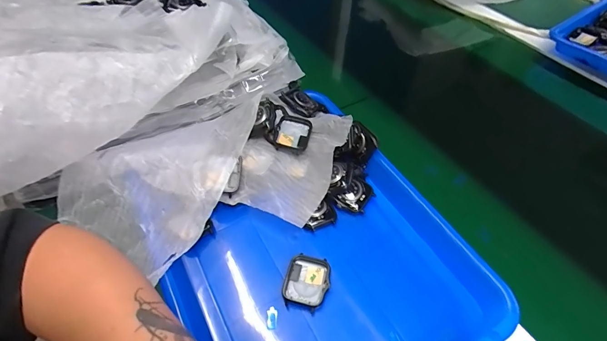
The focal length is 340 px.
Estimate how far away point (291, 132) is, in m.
0.376
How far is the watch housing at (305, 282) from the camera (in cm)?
31.0
